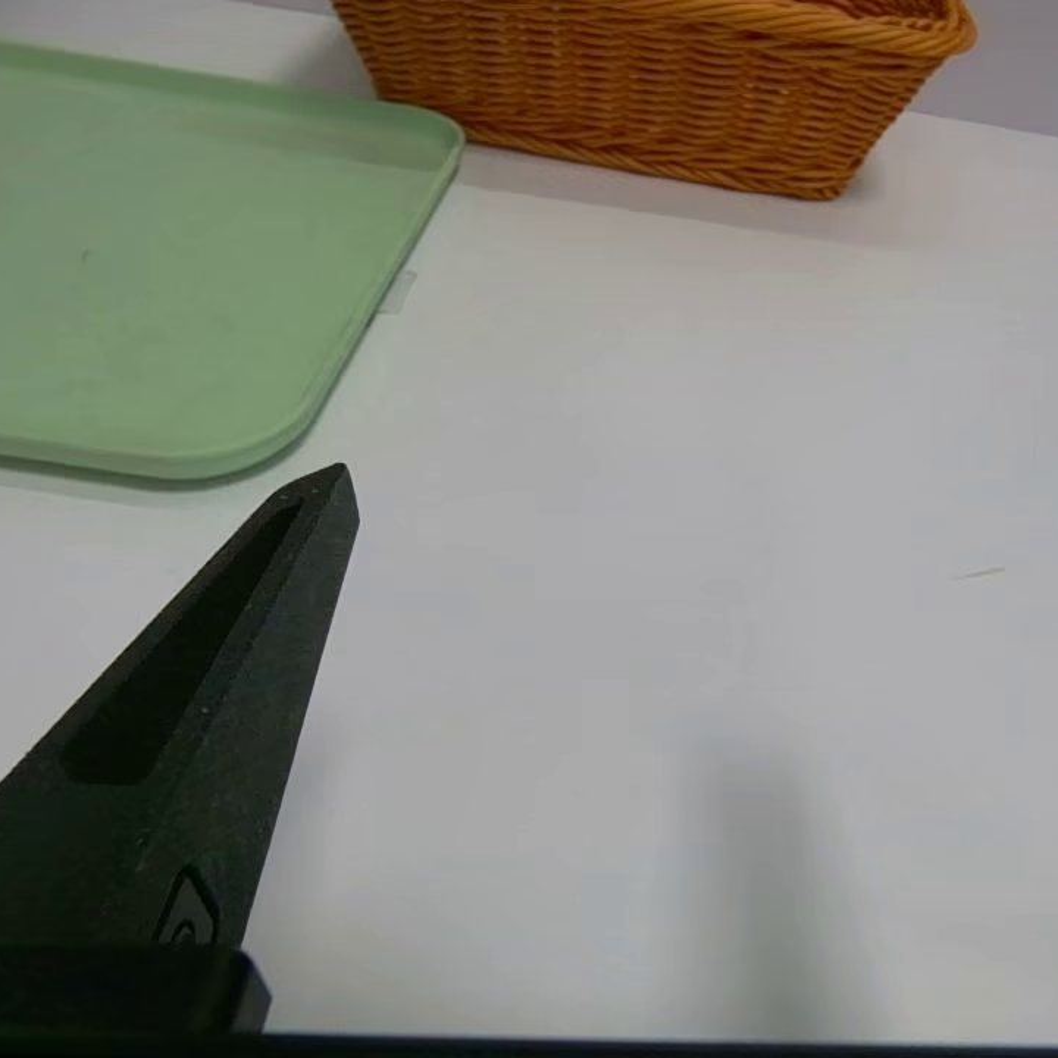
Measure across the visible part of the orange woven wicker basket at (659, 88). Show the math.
Actual size ≈ 23.4 cm
Edges: (390, 100), (910, 100)
Size in pixels = 910 - 390 = 520 px
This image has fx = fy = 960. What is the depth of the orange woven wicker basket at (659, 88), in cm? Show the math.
Distance = focal length * actual size / size in pixels = 960 * 23.4 / 520 = 43.2 cm
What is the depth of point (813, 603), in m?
0.259
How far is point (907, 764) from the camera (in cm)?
22.4
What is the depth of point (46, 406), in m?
0.270
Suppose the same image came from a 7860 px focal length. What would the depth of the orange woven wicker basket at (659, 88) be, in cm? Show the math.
Distance = focal length * actual size / size in pixels = 7860 * 23.4 / 520 = 353.7 cm
